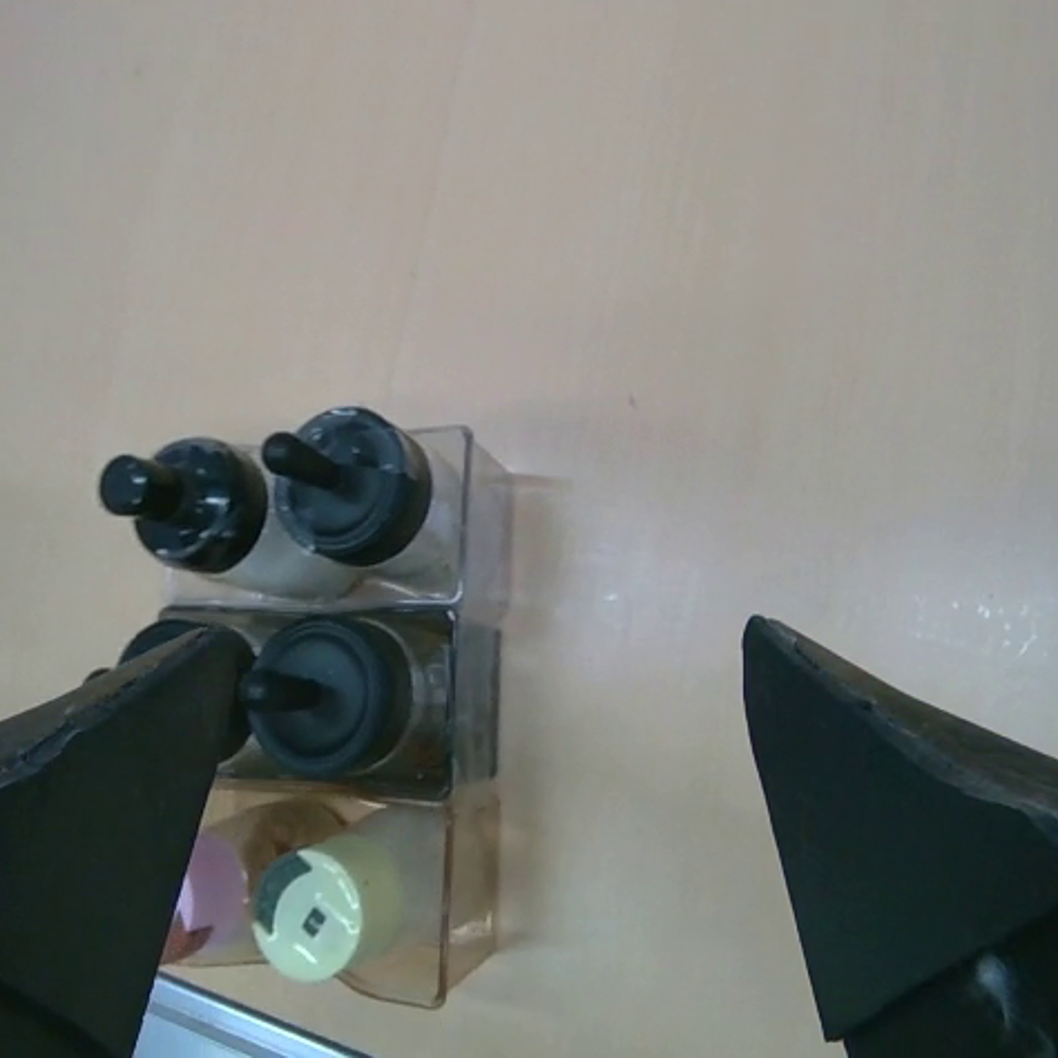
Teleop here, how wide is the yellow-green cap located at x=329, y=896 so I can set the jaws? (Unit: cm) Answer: 5.5
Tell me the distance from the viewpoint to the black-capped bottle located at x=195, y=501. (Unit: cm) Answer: 36.2
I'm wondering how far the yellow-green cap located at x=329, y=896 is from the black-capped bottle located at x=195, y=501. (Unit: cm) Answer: 16.4
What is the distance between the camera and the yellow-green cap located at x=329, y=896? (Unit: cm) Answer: 31.6
